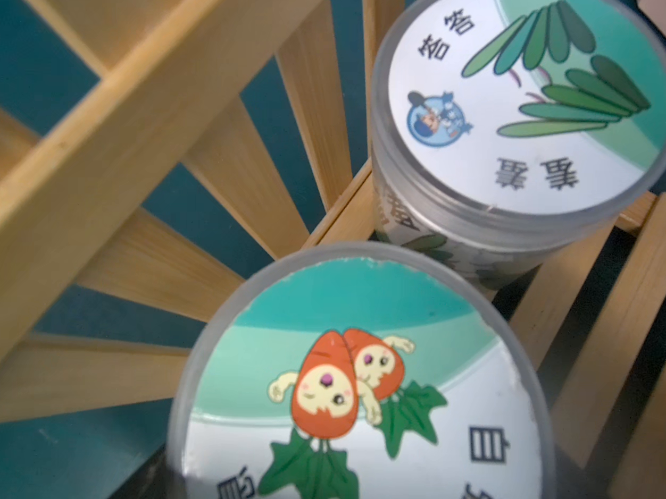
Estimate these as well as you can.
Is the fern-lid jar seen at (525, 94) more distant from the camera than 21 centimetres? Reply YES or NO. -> NO
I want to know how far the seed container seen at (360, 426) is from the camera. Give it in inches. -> Roughly 2.9 inches from the viewpoint.
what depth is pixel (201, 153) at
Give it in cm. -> Approximately 9.0 centimetres.
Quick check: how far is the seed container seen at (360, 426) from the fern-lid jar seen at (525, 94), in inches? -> Around 3.5 inches, point to point.
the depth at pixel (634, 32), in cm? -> About 10.0 centimetres from the camera.
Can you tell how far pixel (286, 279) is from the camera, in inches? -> 3.4 inches, roughly.
